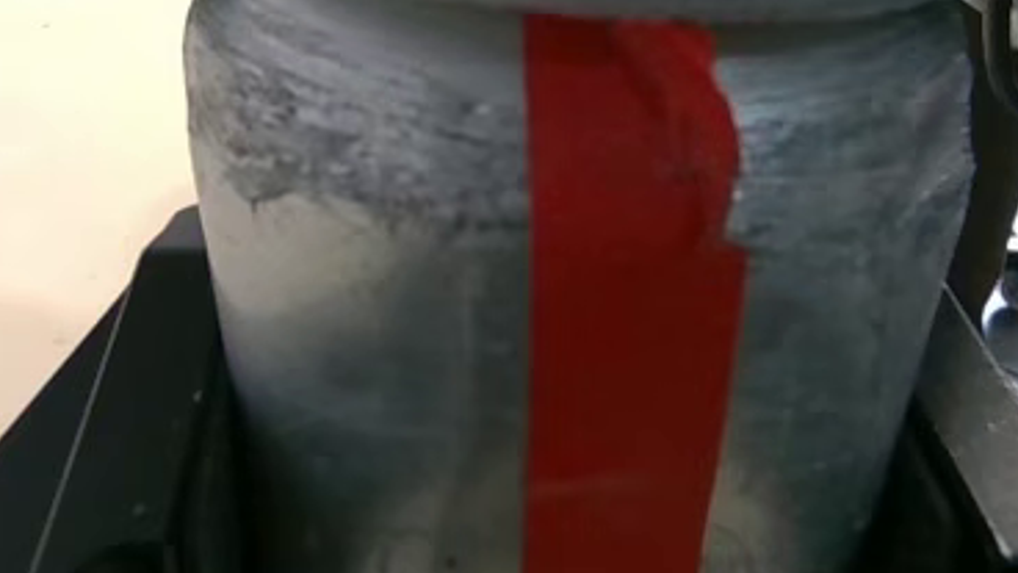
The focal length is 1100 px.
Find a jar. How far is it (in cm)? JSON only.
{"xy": [582, 477], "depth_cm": 5.9}
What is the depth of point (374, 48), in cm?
5.5
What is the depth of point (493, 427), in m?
0.058
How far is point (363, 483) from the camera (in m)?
0.062
